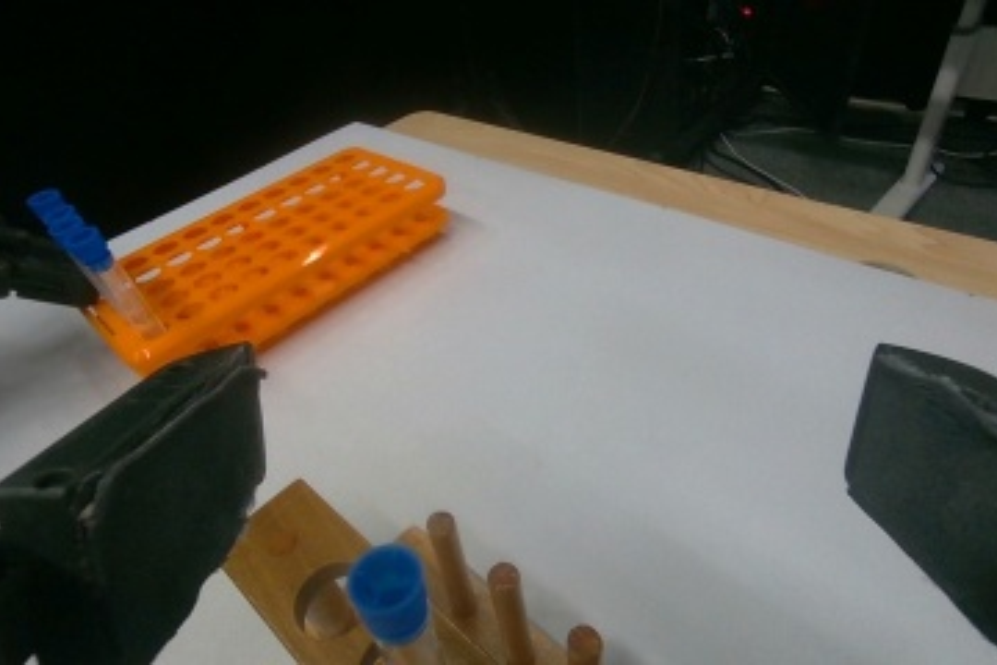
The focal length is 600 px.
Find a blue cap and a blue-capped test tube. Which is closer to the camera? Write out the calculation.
Blue cap: at (383, 580), depth ~ 13.2 cm
Blue-capped test tube: at (76, 234), depth ~ 30.2 cm
Depths: 13.2 < 30.2
Closer: blue cap
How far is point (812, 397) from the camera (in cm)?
30.7
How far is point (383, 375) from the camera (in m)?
0.363
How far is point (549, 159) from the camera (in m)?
0.593
